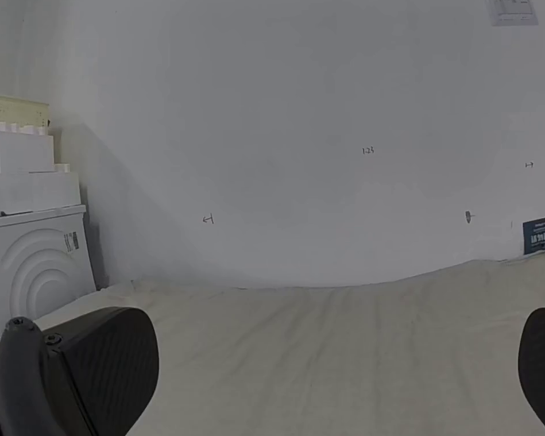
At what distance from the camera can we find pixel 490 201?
0.991 m

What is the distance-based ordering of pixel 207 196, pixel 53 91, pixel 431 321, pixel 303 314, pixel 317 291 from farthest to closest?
pixel 53 91 → pixel 207 196 → pixel 317 291 → pixel 303 314 → pixel 431 321

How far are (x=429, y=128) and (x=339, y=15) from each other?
55.0cm

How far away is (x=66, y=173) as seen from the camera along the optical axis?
1317mm

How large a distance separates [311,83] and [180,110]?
0.554m

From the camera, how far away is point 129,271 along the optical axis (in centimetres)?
146.4

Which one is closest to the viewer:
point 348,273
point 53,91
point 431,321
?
point 431,321

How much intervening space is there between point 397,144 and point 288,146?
15.55 inches

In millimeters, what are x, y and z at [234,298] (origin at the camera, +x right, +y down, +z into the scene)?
(-136, 276, 1107)

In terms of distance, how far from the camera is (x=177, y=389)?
0.604 meters

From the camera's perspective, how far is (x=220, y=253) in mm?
1305

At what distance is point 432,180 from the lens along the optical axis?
1.038m

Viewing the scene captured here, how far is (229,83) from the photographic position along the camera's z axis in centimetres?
119.2

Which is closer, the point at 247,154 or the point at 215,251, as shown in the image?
the point at 247,154

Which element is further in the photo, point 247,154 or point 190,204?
point 190,204

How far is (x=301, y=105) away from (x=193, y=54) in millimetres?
525

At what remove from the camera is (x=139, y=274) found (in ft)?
4.750

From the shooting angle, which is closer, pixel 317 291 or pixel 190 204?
pixel 317 291

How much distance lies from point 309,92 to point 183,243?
0.792m

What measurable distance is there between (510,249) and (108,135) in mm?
1772

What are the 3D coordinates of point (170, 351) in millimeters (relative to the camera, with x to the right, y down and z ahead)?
(-258, 335, 762)

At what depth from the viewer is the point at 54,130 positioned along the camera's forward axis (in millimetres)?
1521

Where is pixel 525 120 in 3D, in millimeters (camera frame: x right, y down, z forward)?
(918, -324, 899)
